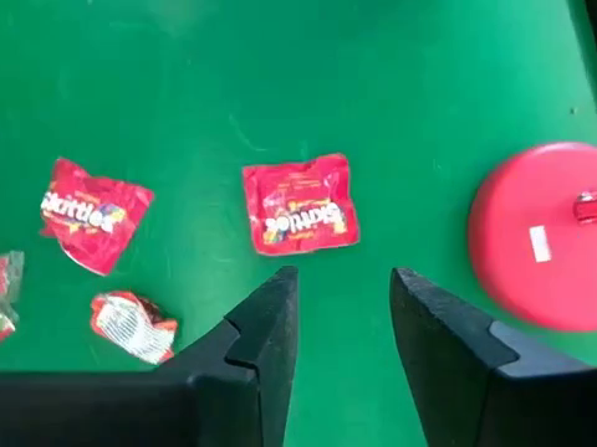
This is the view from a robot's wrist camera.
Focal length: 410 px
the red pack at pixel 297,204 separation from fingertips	206 mm
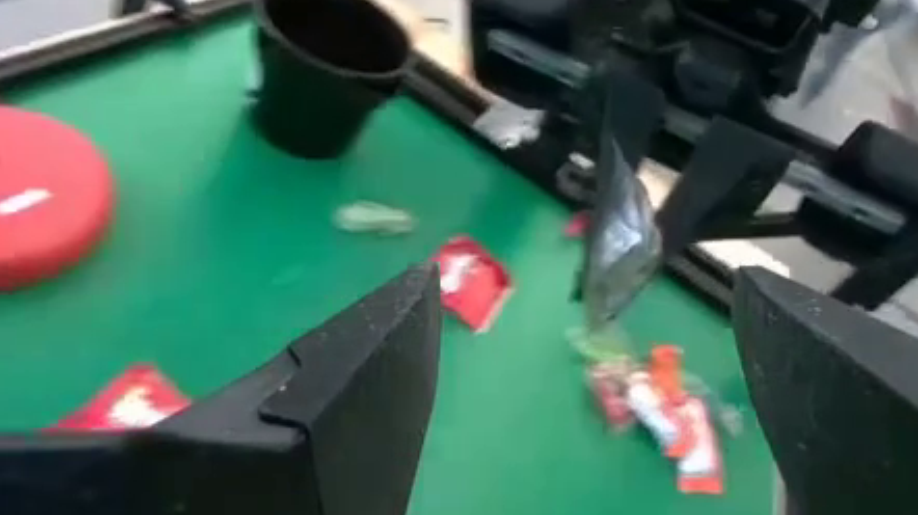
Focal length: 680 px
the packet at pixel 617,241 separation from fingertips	100 mm
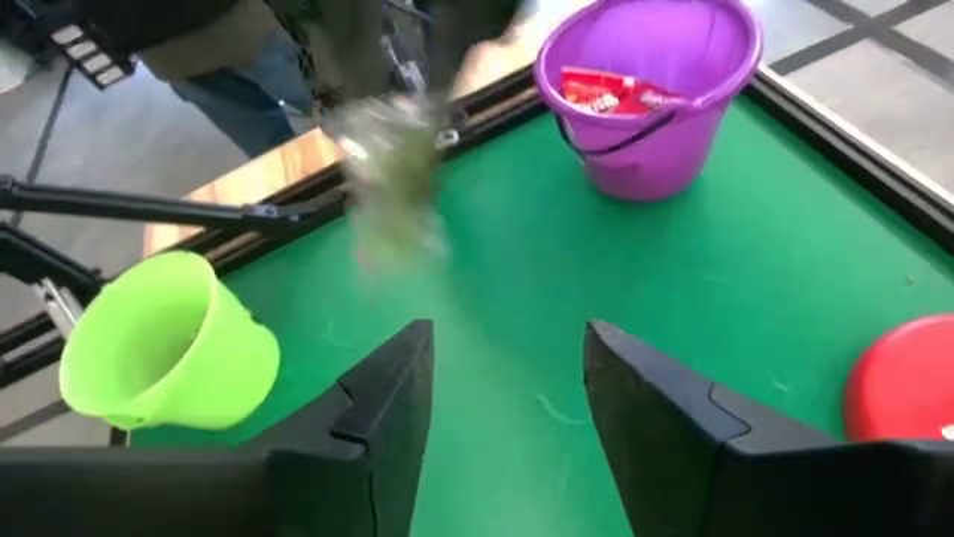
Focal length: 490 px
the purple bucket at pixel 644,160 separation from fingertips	316 mm
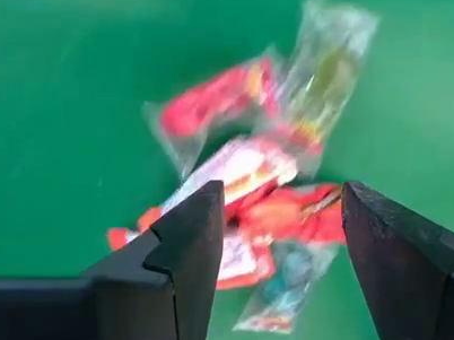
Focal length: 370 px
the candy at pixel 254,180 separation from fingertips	64 mm
